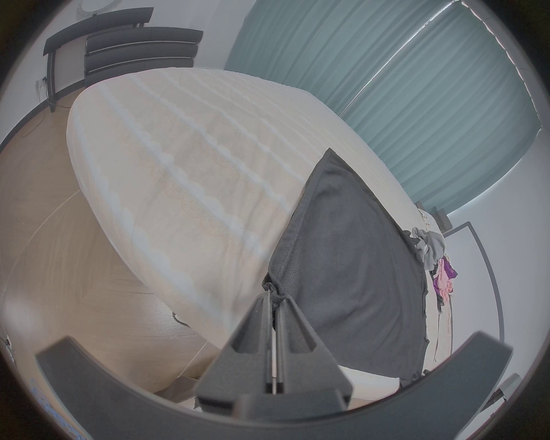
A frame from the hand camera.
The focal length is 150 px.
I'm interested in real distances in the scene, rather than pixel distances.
d(point (349,104), point (238,207)) = 1707 millimeters
measured depth of point (244,239) = 156 millimeters
point (155,219) depth = 120 millimeters
point (390,102)–point (244,239) distance = 1778 millimeters
measured depth of point (390,102) = 934 millimeters
camera depth of point (356,213) = 283 millimeters
distance point (287,240) to point (155,219) = 140 millimeters
point (349,104) depth = 1161 millimeters
